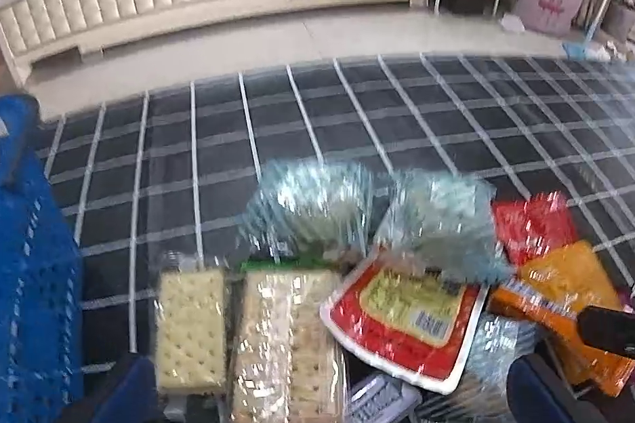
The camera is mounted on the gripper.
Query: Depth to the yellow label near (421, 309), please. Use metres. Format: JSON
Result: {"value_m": 0.240}
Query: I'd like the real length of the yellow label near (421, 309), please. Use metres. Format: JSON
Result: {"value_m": 0.059}
